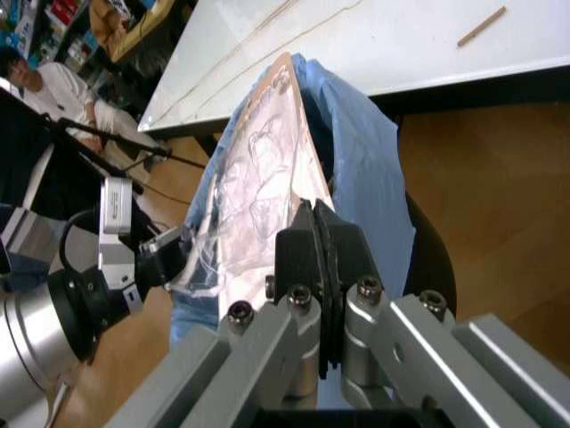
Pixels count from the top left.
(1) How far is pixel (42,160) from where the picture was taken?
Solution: 39.9 inches
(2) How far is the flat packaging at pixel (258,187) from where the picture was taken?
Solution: 8.1 inches
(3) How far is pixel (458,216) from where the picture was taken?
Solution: 37.8 inches
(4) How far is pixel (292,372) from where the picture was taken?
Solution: 3.2 inches
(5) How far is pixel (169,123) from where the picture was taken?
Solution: 26.3 inches
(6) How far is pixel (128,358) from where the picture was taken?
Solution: 71.9 inches
